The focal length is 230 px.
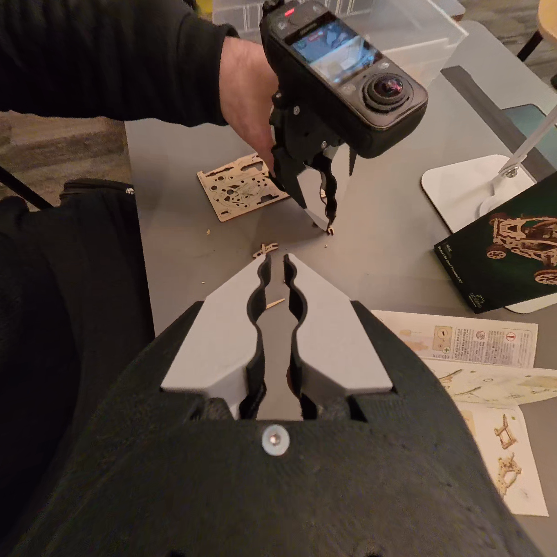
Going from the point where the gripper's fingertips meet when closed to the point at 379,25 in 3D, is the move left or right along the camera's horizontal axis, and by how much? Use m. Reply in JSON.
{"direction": "right", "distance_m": 0.173}

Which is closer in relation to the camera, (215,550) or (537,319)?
(215,550)

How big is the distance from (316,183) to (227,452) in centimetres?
23.7

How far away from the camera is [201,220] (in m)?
0.307

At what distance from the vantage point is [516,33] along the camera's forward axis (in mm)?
1735

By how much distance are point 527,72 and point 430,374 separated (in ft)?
2.389

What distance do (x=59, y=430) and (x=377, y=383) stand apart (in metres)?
0.288

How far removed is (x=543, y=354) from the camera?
0.263 meters

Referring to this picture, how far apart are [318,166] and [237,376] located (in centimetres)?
24.0

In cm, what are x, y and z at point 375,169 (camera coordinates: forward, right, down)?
(35.1, 14.6, -16.4)

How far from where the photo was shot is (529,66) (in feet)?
5.375

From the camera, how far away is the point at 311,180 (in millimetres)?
233

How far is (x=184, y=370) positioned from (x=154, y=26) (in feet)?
0.846

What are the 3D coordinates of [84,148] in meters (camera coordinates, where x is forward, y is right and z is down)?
(1.200, -0.996, -0.668)

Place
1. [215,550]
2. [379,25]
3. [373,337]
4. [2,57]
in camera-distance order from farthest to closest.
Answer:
1. [379,25]
2. [2,57]
3. [373,337]
4. [215,550]

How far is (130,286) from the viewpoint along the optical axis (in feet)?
0.893

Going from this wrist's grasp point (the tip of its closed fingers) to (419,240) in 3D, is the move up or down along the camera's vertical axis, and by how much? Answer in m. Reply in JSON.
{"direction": "up", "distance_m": 0.036}

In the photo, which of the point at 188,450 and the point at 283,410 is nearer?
the point at 188,450

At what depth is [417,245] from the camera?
0.307 m

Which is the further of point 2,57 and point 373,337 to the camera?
point 2,57

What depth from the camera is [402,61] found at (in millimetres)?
305

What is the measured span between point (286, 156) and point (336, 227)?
136 millimetres

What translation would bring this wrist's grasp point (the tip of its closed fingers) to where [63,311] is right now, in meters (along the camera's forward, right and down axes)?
(0.099, -0.232, 0.051)

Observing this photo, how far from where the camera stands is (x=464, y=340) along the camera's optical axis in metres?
0.231

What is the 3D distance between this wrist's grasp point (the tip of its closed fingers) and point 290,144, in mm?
104

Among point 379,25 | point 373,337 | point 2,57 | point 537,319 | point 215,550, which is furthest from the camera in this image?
point 379,25

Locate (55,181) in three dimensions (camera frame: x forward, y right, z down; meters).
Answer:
(1.121, -1.068, -0.464)
